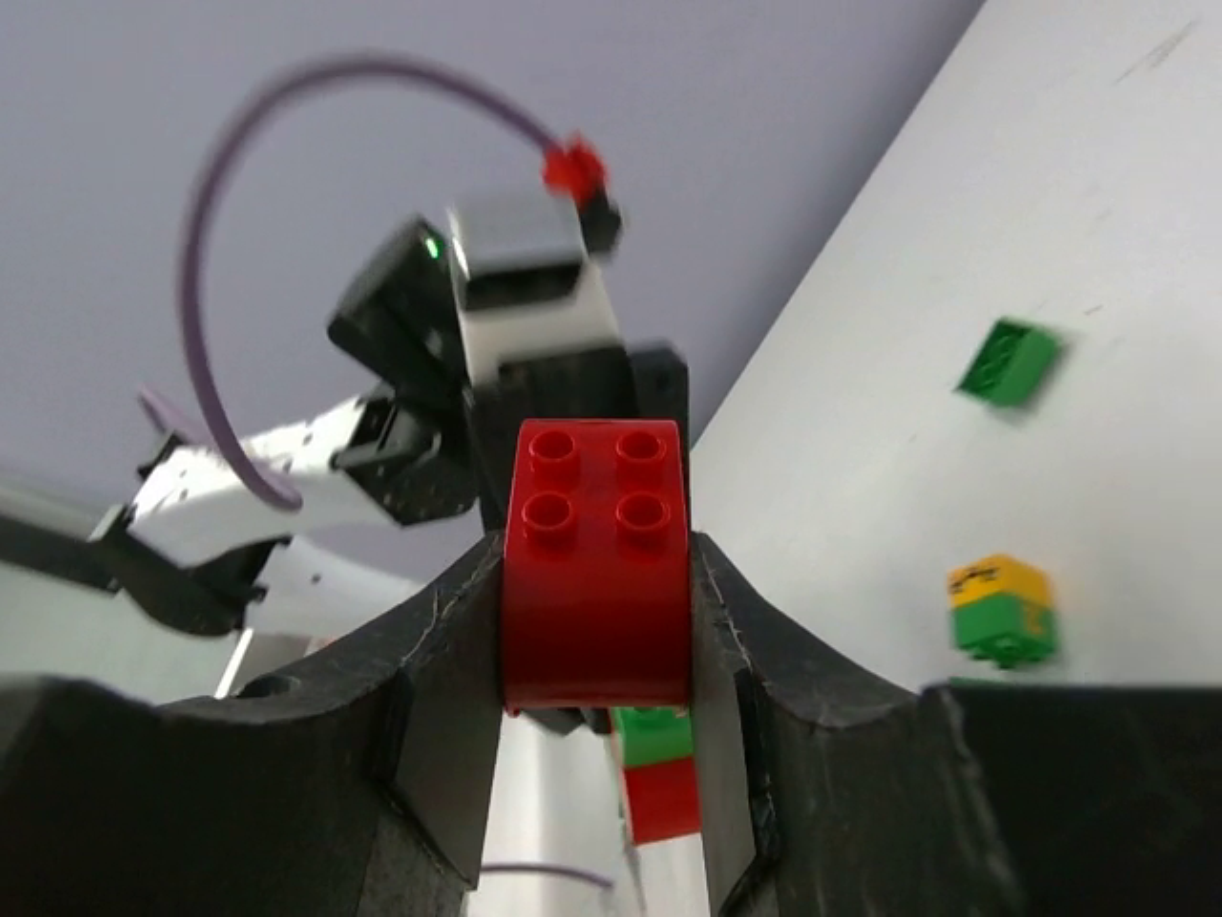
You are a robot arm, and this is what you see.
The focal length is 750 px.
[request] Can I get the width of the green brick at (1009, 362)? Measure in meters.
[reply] Close to 0.039 meters.
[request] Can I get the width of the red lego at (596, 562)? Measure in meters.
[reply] Close to 0.031 meters.
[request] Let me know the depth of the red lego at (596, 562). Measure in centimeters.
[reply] The camera is 12.6 centimeters from the red lego at (596, 562).
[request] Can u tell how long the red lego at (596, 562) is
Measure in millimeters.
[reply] Approximately 55 millimeters.
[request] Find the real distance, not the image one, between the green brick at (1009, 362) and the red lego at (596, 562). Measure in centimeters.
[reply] About 35.7 centimeters, straight-line.
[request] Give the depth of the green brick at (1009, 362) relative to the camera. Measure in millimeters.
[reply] Roughly 404 millimeters.
